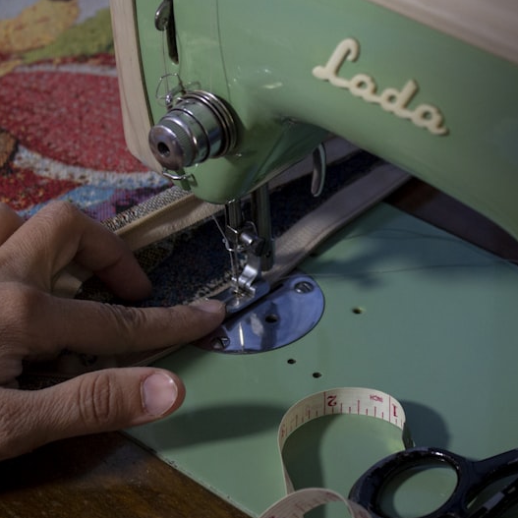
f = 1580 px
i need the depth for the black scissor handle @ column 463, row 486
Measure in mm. Looks like 534 mm.
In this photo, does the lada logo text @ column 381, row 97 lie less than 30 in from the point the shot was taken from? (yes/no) Yes.
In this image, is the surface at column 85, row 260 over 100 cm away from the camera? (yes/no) No.
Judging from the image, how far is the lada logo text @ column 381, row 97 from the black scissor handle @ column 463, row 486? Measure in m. I get 0.140 m.
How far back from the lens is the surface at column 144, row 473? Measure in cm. Its depth is about 55.7 cm.
